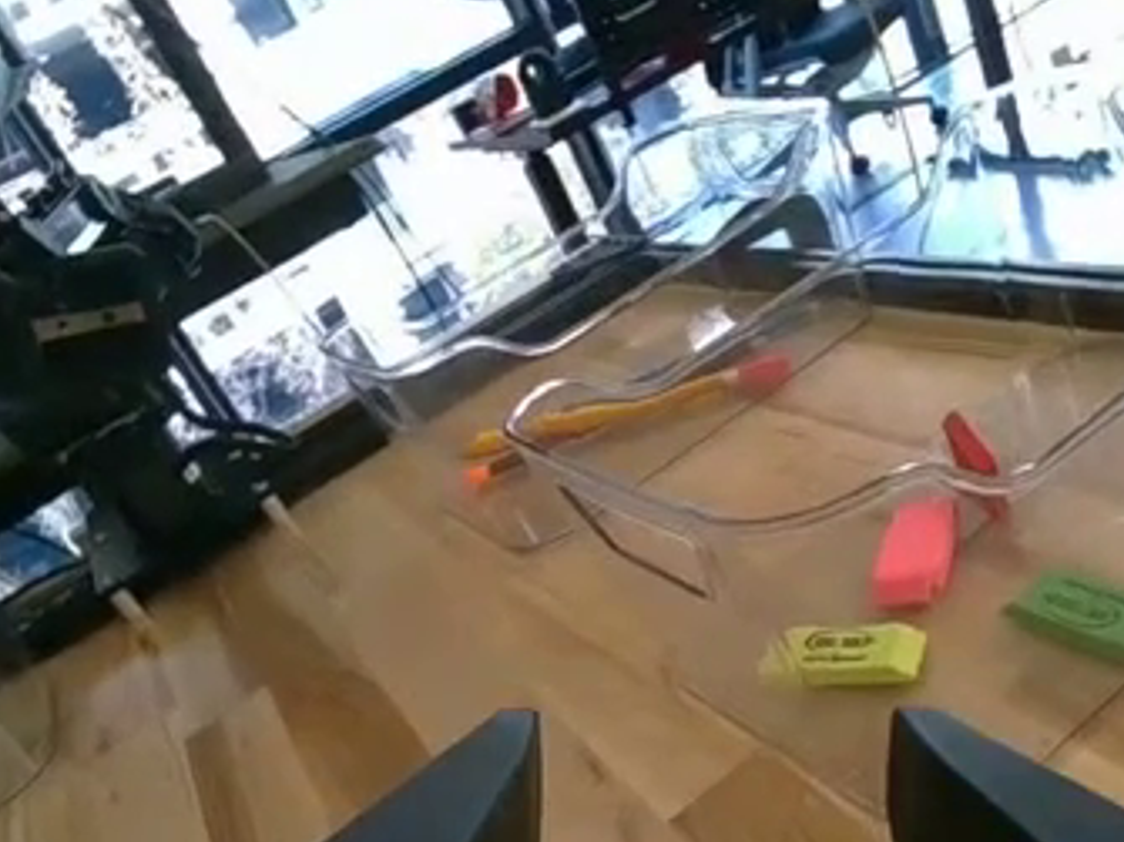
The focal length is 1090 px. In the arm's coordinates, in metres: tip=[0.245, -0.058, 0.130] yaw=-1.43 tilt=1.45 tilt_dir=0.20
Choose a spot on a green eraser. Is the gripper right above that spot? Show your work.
Green eraser: at (1092, 615)
Spot straight below the gripper: below the image
Gap right in the image ≈ 0.075 m
Gap up in the image ≈ 0.184 m
Image right, in the arm's axes = (cos(yaw), sin(yaw)) = (cos(-1.43), sin(-1.43)) = (0.140, -0.990)
Image up, in the arm's axes = (-sin(yaw), cos(yaw)) = (0.990, 0.140)
Move = gap right * image right + gap up * image up = 0.075 * (0.140, -0.990) + 0.184 * (0.990, 0.140) = (0.193, -0.048) m
Target = tip + move = (0.245, -0.058) + (0.193, -0.048) = (0.438, -0.106) m
Distance to move = sqrt(0.193^2 + (-0.048)^2) = 0.199 m
Lined up (within 0.02 m)? 0.199 >= 0.02, so no
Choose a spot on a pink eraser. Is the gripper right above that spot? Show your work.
Pink eraser: at (914, 565)
Spot straight below the gripper: below the image
Gap right in the image ≈ 0.035 m
Gap up in the image ≈ 0.234 m
Image right, in the arm's axes = (cos(yaw), sin(yaw)) = (cos(-1.43), sin(-1.43)) = (0.140, -0.990)
Image up, in the arm's axes = (-sin(yaw), cos(yaw)) = (0.990, 0.140)
Move = gap right * image right + gap up * image up = 0.035 * (0.140, -0.990) + 0.234 * (0.990, 0.140) = (0.237, -0.002) m
Target = tip + move = (0.245, -0.058) + (0.237, -0.002) = (0.482, -0.060) m
Distance to move = sqrt(0.237^2 + (-0.002)^2) = 0.237 m
Lined up (within 0.02 m)? 0.237 >= 0.02, so no
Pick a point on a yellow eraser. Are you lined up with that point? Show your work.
Yellow eraser: at (823, 659)
Spot straight below the gripper: below the image
Gap right in the image ≈ -0.003 m
Gap up in the image ≈ 0.198 m
Image right, in the arm's axes = (cos(yaw), sin(yaw)) = (cos(-1.43), sin(-1.43)) = (0.140, -0.990)
Image up, in the arm's axes = (-sin(yaw), cos(yaw)) = (0.990, 0.140)
Move = gap right * image right + gap up * image up = -0.003 * (0.140, -0.990) + 0.198 * (0.990, 0.140) = (0.196, 0.031) m
Target = tip + move = (0.245, -0.058) + (0.196, 0.031) = (0.441, -0.027) m
Distance to move = sqrt(0.196^2 + 0.031^2) = 0.198 m
Lined up (within 0.02 m)? 0.198 >= 0.02, so no
